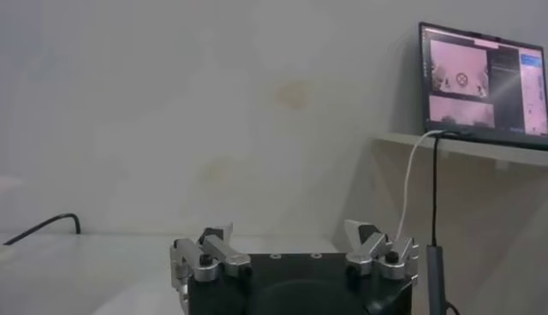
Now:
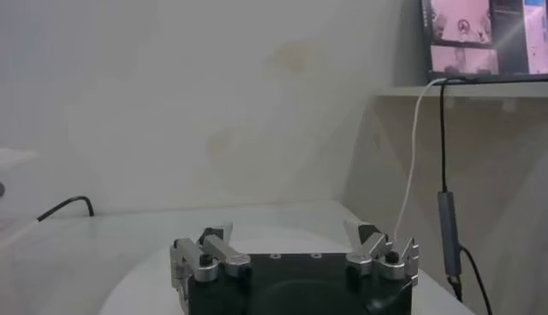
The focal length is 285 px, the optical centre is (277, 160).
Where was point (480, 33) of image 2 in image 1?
[478, 87]
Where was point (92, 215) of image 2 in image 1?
[78, 233]
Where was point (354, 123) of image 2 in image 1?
[350, 163]
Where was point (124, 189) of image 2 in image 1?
[114, 210]
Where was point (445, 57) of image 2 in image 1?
[443, 108]
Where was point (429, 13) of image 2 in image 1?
[429, 64]
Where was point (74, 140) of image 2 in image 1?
[72, 158]
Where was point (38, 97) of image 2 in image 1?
[43, 113]
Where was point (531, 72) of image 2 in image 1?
[526, 129]
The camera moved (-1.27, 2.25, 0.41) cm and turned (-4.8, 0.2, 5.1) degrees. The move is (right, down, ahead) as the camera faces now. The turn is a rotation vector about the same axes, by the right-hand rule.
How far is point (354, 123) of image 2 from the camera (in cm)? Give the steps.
Match in image 1: (350, 163)
Lens distortion: small
Corrected for the turn = (350, 163) rotated by (4.8, -0.2, -5.1) degrees = (348, 133)
Parallax in y = 133 - 123 = 10 px
Pixels from centre = 133 - 160 = -27 px
Depth = (focal length × move down - pixels from centre × move ahead) / parallax = (285 × 2.25 - (-27) × 0.41) / 10 = (641.25 - (-11.07)) / 10 = 652.32 / 10 = 65.2 cm
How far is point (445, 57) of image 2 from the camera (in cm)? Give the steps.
Match in image 1: (443, 108)
Lens distortion: small
Corrected for the turn = (443, 108) rotated by (4.8, -0.2, -5.1) degrees = (439, 68)
Parallax in y = 68 - 57 = 11 px
Pixels from centre = 68 - 160 = -92 px
Depth = (focal length × move down - pixels from centre × move ahead) / parallax = (285 × 2.25 - (-92) × 0.41) / 11 = (641.25 - (-37.72)) / 11 = 678.97 / 11 = 61.7 cm
